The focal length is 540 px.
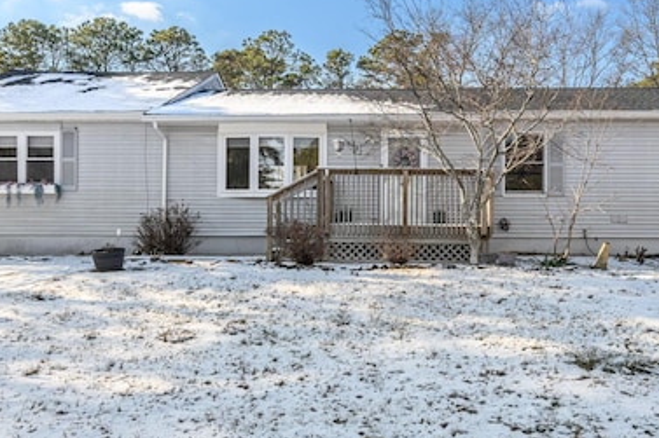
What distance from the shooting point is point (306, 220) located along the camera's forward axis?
1013 centimetres

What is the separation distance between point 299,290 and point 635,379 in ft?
13.7

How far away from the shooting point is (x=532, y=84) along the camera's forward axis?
8955mm

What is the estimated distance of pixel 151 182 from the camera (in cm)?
1156

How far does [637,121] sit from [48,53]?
26.3m

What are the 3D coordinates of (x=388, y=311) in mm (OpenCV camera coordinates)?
(677, 1028, 6012)

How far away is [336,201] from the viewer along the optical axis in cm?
1015

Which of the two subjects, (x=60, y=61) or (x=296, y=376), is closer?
(x=296, y=376)

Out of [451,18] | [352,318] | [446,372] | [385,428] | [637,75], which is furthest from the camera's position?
[637,75]

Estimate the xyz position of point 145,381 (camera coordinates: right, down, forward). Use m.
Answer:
(-1.36, 1.21, 4.16)

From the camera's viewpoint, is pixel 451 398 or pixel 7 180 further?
pixel 7 180

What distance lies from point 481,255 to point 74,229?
27.5 ft

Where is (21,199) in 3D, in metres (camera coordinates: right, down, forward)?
(-6.42, -0.42, 11.77)

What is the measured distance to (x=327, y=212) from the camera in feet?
32.0

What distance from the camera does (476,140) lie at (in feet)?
28.8

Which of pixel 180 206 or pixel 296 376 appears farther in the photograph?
pixel 180 206

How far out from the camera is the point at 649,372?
4.08 meters

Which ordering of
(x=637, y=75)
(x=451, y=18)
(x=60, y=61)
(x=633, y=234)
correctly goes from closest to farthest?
1. (x=451, y=18)
2. (x=633, y=234)
3. (x=637, y=75)
4. (x=60, y=61)

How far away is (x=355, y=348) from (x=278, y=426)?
5.12 ft

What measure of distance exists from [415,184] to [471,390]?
622cm

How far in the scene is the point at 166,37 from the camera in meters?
27.6

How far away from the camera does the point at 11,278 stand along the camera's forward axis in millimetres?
8464

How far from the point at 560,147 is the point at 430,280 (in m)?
5.14
